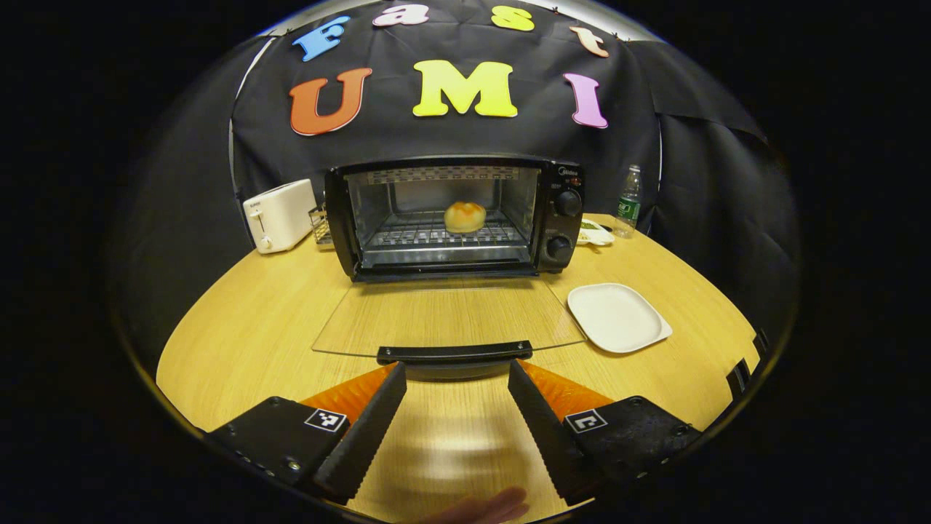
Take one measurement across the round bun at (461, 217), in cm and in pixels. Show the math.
Real size ≈ 6.4 cm
Edge pixels: (444, 217), (485, 217)
Apparent size = 485 - 444 = 41 px
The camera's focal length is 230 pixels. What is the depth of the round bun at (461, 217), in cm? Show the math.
Depth = focal length × real size / apparent size = 230 × 6.4 / 41 = 35.9 cm
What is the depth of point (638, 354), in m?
0.193
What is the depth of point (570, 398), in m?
0.088
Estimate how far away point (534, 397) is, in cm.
9.5
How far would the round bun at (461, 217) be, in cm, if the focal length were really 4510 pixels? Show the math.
Depth = focal length × real size / apparent size = 4510 × 6.4 / 41 = 704.0 cm
